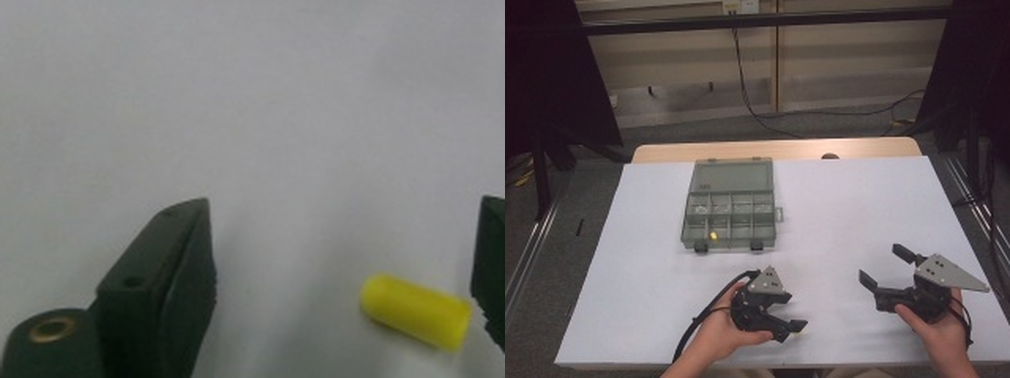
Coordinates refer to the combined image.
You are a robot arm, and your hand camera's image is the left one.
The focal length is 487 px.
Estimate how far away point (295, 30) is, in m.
0.17
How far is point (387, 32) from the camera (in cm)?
17.6
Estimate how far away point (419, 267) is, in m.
0.13
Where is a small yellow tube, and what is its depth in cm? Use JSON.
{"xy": [416, 311], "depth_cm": 11.5}
